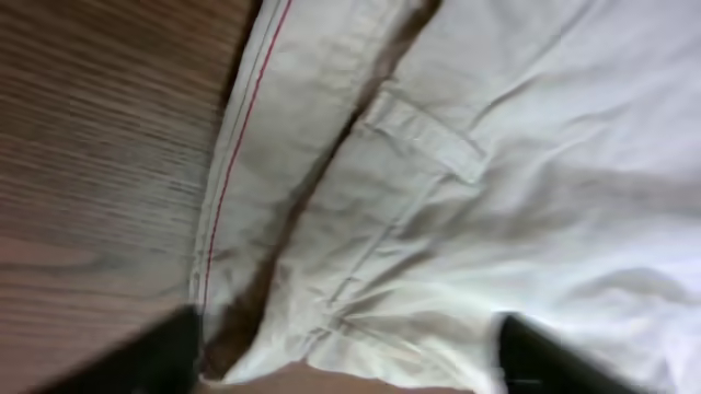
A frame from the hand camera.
* **axial distance tip to the cloth seen at column 505, row 201 (cm):** 6.2
* **the cloth seen at column 505, row 201 side relative to gripper (left/right):** right
* **the cloth seen at column 505, row 201 height off gripper centerline, wrist view (cm):** up 0.5
